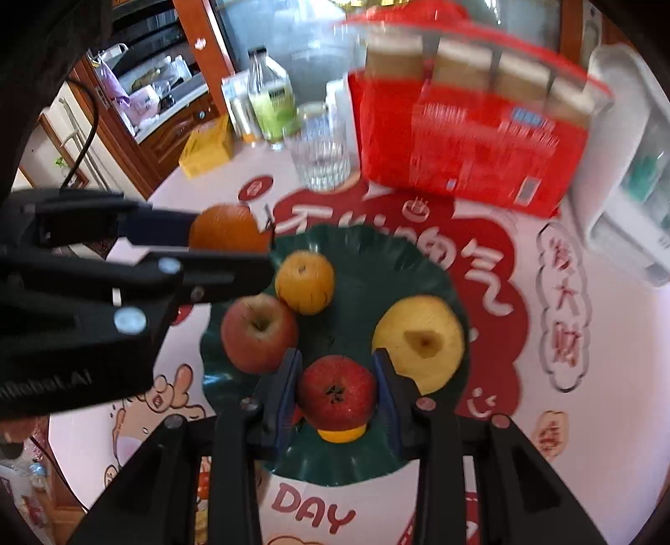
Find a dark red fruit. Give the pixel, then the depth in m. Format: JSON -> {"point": [337, 392], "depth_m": 0.095}
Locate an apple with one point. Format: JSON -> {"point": [258, 333]}
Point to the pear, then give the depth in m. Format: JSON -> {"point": [419, 340], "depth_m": 0.160}
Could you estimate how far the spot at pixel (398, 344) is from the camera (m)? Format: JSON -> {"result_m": 0.162}
